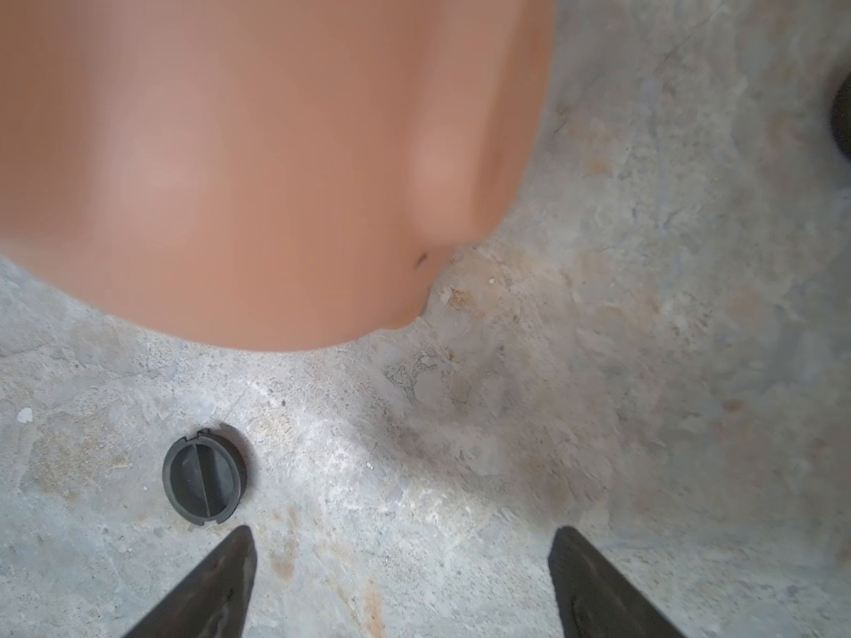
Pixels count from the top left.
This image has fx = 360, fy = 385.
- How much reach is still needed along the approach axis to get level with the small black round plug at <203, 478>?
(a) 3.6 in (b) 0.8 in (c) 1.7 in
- (c) 1.7 in
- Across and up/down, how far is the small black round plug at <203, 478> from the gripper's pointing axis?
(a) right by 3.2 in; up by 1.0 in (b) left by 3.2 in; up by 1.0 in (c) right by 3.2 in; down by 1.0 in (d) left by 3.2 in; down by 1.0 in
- (d) left by 3.2 in; down by 1.0 in
